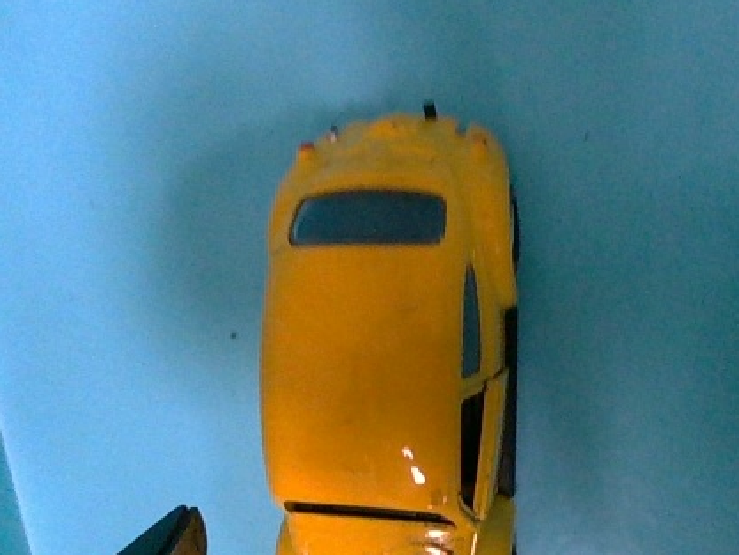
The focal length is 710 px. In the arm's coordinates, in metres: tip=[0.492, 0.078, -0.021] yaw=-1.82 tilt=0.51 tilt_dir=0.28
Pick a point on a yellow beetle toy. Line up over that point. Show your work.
Yellow beetle toy: pixel (387, 380)
Where the gripper would land: (497, 482)
Offset right in the picture: about -0.017 m
Offset up in the picture: about 0.017 m
Picture right, in the arm's axes = (cos(yaw), sin(yaw)) = (cos(-1.82), sin(-1.82)) = (-0.247, -0.969)
Picture up, in the arm's axes = (-sin(yaw), cos(yaw)) = (0.969, -0.247)
Move = offset right * picture right + offset up * picture up = -0.017 * (-0.247, -0.969) + 0.017 * (0.969, -0.247) = (0.021, 0.012) m
New position = tip + move = (0.492, 0.078) + (0.021, 0.012) = (0.513, 0.090) m
Distance to move = sqrt(0.021^2 + 0.012^2) = 0.024 m
Already lined up (within 0.02 m)? 0.024 >= 0.02, so no
